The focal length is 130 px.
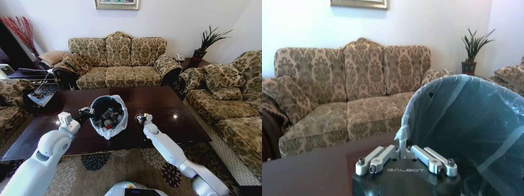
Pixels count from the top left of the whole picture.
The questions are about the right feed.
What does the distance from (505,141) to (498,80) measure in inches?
60.22

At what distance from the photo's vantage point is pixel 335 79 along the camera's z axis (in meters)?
1.705

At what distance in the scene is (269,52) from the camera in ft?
5.612

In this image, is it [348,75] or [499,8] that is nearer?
[348,75]

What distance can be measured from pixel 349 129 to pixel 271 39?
1454 millimetres

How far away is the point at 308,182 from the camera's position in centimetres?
63.1

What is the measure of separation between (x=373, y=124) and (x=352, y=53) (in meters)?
0.881

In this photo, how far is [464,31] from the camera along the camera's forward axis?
8.619ft

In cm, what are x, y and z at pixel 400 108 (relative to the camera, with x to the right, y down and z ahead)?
(7.0, 8.0, 149.7)

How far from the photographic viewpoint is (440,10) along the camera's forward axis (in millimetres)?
2370

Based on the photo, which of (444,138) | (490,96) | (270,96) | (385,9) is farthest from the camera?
(385,9)

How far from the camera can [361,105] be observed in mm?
1573

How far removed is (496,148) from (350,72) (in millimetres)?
1732

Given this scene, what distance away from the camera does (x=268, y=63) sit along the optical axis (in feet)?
5.667

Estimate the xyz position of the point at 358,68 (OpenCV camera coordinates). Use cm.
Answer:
(-47.8, -30.4, 179.6)

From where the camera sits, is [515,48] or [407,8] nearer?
[407,8]

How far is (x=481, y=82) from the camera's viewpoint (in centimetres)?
25.1

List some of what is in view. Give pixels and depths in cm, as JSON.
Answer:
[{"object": "liner bag", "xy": [403, 133], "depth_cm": 20.9}]
